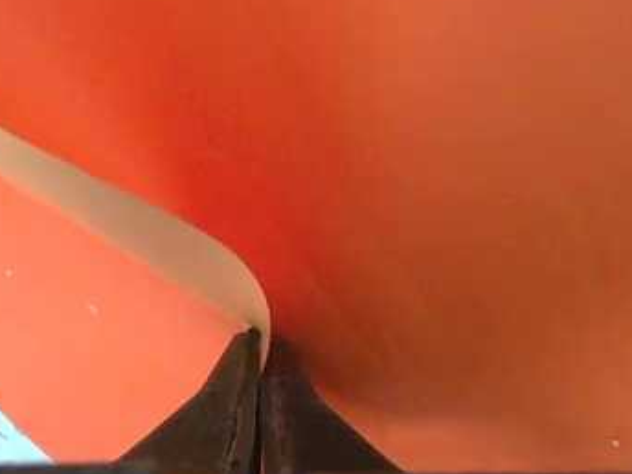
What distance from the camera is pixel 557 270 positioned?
143 millimetres

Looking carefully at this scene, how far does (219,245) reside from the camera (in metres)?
0.17

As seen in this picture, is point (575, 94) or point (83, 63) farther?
point (83, 63)

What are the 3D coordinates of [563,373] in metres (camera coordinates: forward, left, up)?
(0.150, -0.050, -0.028)

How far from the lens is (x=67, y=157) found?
177 millimetres

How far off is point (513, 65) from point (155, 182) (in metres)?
0.08

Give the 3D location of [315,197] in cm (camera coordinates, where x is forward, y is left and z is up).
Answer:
(15.6, 0.0, 0.8)

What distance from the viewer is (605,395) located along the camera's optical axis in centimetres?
14.8

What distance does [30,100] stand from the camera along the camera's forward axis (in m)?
0.17

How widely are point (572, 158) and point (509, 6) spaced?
0.03 m

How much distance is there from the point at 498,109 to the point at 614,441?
0.07m

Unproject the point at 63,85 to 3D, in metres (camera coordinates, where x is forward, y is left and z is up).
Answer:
(0.170, 0.060, 0.036)

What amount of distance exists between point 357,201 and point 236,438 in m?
0.07

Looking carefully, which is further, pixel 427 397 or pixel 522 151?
pixel 427 397

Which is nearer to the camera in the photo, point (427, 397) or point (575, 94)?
point (575, 94)

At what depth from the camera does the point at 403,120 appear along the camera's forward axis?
0.14 metres

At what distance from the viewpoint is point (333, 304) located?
0.16 m

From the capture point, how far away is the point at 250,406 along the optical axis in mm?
104

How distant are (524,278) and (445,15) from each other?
0.173ft

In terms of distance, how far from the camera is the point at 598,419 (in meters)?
0.15

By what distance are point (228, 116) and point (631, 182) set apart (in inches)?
3.18
